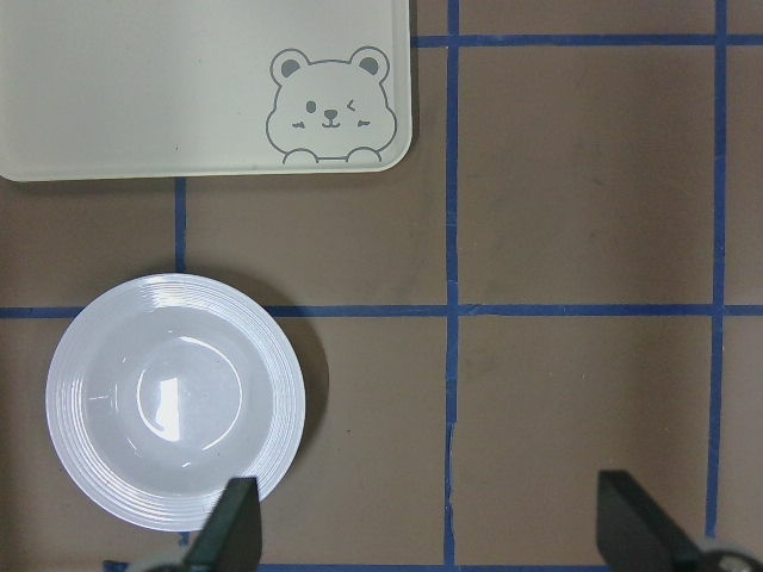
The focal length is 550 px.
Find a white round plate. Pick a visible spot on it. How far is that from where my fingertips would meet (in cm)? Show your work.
Where the fingertips would meet: at (424, 485), depth ≈ 16.0 cm
White round plate: at (85, 393), depth ≈ 48.2 cm
Forward = object depth − fingertip depth = 48.2 − 16.0 = 32.2 cm
Right of the fingertips ≈ -27.2 cm
Down from the fingertips ≈ 3.6 cm
Total distance = √(forward² + right² + down²) = √(32.2² + (-27.2)² + 3.6²) = 42.3 cm
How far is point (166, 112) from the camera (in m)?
0.493
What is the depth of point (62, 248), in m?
0.502
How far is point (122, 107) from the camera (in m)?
0.493
